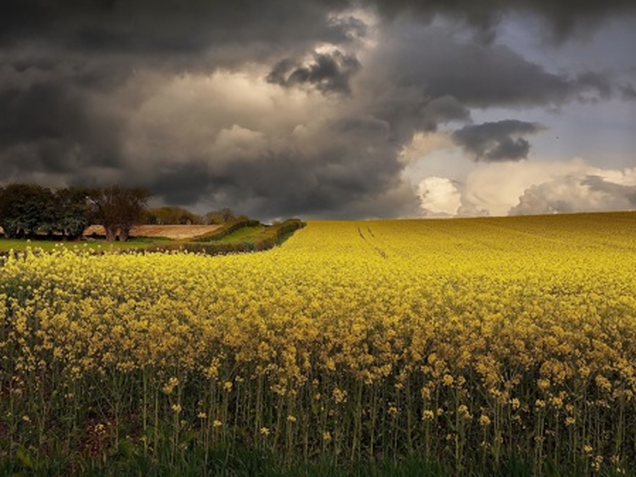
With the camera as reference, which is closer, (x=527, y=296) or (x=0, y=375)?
(x=0, y=375)

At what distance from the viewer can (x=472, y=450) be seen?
8.75m

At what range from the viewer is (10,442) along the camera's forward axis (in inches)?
372

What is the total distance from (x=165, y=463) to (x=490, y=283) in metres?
17.4

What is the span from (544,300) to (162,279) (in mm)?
11779

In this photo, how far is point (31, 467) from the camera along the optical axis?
734cm

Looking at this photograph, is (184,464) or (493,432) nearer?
(184,464)

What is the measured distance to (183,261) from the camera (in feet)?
88.5

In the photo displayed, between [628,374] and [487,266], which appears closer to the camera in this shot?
[628,374]

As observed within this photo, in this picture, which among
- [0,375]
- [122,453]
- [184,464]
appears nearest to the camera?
[184,464]

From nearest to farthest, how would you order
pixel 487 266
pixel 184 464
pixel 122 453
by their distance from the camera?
1. pixel 184 464
2. pixel 122 453
3. pixel 487 266

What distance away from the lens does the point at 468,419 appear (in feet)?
30.5

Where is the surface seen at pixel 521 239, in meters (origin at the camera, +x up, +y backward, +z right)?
(-0.14, -62.09, 19.23)

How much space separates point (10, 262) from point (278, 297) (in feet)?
40.7

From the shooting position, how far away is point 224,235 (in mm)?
78665

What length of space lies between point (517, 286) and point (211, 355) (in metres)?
13.6

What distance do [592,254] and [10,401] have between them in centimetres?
4027

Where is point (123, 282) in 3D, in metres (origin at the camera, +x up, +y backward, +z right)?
(-1.37, -19.71, -6.02)

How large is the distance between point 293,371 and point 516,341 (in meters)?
3.54

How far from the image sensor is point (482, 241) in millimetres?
60828

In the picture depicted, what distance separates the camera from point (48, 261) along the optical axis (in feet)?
75.0

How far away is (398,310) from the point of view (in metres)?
13.1

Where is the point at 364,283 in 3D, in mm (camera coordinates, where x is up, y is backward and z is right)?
(-1390, -19846, 1423)
